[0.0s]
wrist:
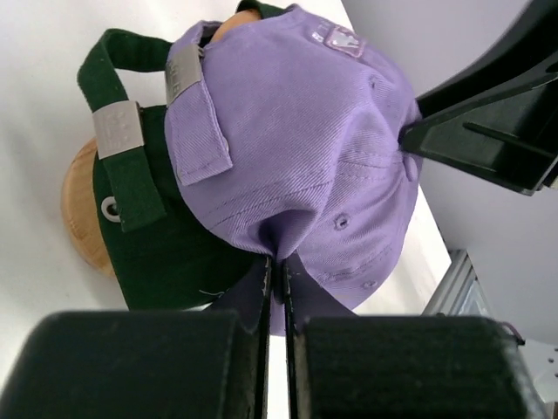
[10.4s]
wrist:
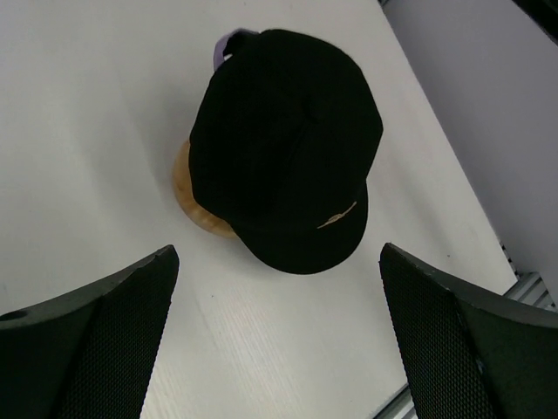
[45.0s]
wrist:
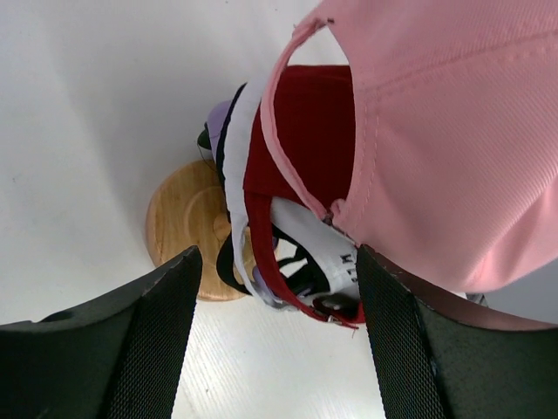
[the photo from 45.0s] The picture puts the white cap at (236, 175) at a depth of 21 cm.
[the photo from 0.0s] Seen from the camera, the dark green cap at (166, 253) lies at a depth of 17 cm.
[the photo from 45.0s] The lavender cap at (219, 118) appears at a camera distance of 24 cm.
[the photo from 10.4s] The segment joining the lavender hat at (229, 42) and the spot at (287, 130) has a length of 10 cm.
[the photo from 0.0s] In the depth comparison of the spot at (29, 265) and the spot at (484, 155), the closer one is the spot at (484, 155).
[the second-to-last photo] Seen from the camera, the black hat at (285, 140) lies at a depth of 26 cm.
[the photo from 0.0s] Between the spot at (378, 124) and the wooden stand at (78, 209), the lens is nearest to the spot at (378, 124).
